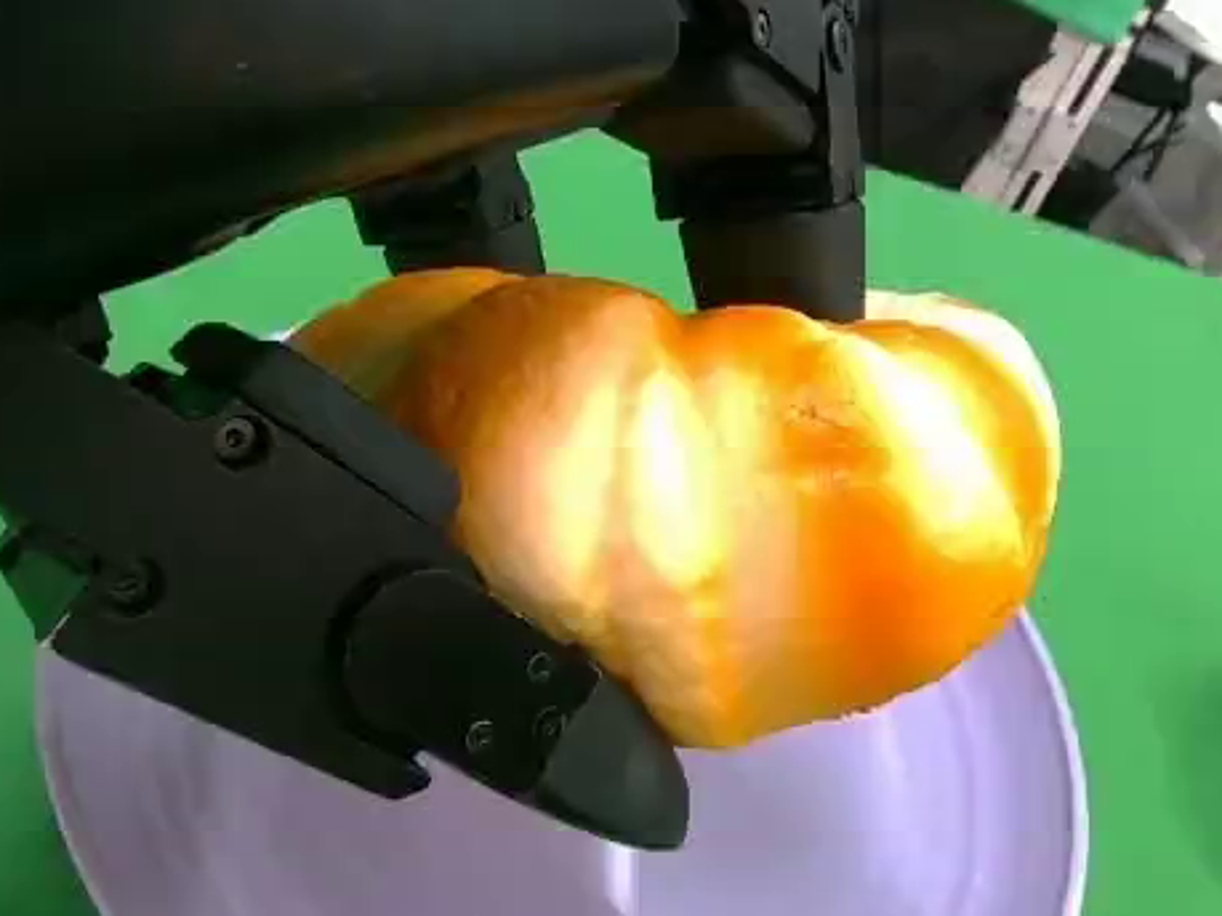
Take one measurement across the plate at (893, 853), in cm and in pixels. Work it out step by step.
Physical size ≈ 17.1 cm
Opposite edges: (68, 840), (1085, 807)
Apparent size = sqrt((1085 - 68)^2 + (840 - 807)^2) = 1018 px
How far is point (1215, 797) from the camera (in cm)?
25.5
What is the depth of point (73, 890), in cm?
15.7
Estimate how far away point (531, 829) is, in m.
0.186
